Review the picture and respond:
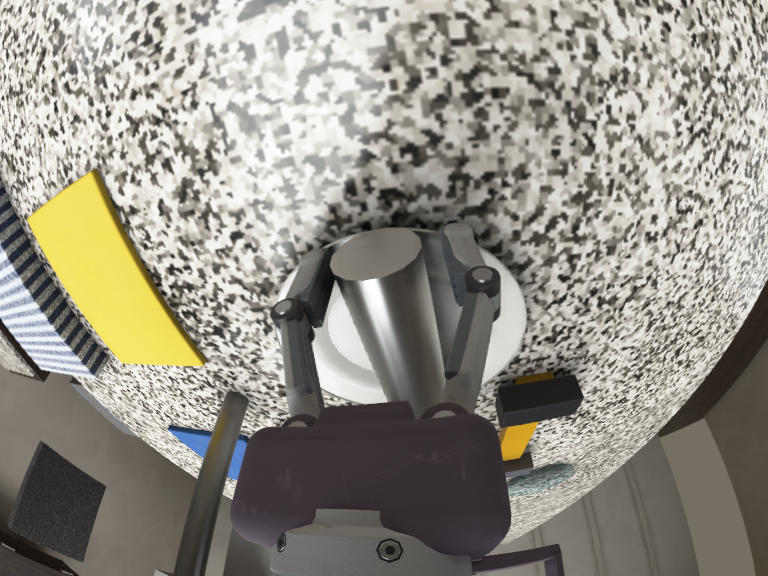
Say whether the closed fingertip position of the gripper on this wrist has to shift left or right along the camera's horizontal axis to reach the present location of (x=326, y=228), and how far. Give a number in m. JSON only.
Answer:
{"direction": "left", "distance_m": 0.029}

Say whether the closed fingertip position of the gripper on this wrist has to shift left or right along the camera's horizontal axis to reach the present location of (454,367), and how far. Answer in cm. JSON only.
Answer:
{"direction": "right", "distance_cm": 1.7}

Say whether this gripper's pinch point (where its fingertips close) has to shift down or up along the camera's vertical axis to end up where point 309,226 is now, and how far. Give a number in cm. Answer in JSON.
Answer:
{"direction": "up", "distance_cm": 2.3}

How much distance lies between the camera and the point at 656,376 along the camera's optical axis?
243mm

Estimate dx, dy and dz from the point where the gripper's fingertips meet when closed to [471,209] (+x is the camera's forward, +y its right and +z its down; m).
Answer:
(0.017, 0.042, -0.030)

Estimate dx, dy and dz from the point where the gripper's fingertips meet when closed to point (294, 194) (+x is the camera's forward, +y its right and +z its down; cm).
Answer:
(1.5, -4.3, -3.7)

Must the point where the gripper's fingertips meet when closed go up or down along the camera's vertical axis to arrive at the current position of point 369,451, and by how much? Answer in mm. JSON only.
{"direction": "down", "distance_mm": 38}

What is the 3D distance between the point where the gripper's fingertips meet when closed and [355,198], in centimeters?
4.0

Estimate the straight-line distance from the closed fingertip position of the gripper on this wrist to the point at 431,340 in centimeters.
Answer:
3.7

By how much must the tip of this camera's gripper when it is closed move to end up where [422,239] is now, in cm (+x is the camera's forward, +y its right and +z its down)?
(1.2, 1.7, -1.4)

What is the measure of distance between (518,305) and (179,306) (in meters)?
0.22

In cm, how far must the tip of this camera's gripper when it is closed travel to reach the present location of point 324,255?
2.7

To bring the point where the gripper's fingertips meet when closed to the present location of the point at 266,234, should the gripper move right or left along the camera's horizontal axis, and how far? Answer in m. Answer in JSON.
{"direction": "left", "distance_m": 0.062}

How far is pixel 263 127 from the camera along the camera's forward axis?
0.404 ft

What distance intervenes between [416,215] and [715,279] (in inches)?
10.37

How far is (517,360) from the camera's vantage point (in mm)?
217

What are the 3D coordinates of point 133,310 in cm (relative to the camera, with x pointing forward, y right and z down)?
(18.9, -18.9, 1.7)

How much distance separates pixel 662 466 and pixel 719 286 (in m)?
4.04

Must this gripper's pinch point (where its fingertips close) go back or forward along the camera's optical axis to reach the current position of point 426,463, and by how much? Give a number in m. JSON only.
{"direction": "back", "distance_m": 0.081}

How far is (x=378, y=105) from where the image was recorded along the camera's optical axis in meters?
0.12
